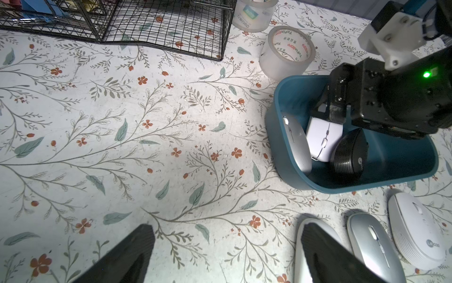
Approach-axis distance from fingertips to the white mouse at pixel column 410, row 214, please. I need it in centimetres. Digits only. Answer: 10.4
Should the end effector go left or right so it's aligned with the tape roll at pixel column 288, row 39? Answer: right
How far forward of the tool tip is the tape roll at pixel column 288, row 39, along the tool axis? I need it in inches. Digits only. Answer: 12.5
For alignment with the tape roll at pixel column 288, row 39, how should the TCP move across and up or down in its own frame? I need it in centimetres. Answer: right 12.9, up 11.5
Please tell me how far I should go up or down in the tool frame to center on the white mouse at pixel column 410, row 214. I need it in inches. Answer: down 4.5
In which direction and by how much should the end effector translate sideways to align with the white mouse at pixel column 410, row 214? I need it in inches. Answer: right 11.1
